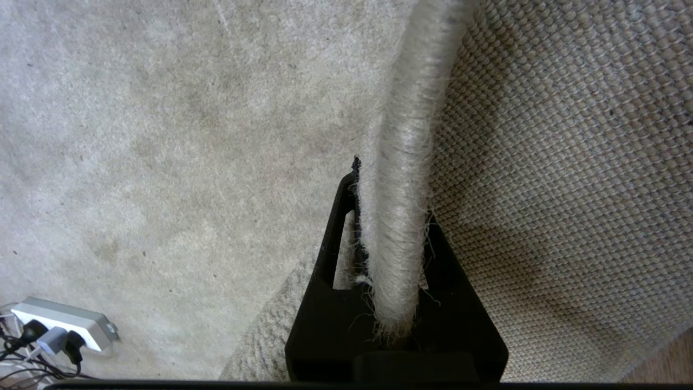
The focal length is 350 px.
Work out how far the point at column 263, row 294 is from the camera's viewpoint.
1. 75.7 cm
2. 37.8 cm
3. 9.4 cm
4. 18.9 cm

2

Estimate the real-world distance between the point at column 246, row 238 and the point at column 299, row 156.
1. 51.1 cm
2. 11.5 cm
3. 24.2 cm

2

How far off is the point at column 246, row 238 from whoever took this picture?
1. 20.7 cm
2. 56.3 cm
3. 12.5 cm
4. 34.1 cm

4

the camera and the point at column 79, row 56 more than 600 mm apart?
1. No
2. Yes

1

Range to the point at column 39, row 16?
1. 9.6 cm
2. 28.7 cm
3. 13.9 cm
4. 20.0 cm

2

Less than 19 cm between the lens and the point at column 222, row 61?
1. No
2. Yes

1

